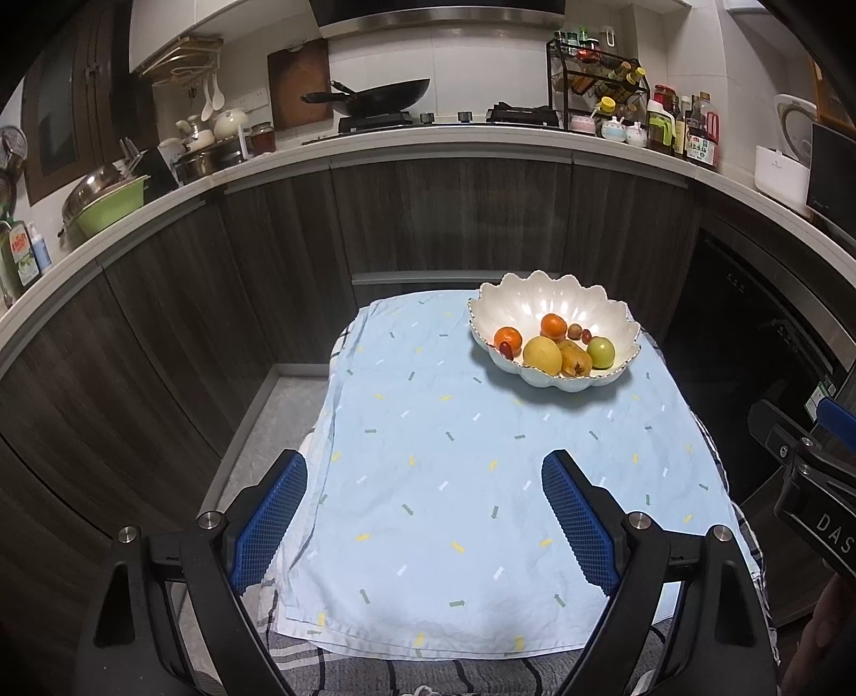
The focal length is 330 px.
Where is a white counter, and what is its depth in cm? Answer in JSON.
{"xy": [428, 134], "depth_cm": 60.4}
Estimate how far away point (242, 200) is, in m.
0.745
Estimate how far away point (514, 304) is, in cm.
58.4
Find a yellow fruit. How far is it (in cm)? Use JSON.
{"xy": [542, 354], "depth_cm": 44.2}
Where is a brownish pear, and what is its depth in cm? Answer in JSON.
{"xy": [575, 360], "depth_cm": 44.4}
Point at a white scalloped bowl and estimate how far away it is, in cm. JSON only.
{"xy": [556, 302], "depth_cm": 58.2}
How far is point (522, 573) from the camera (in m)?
0.270
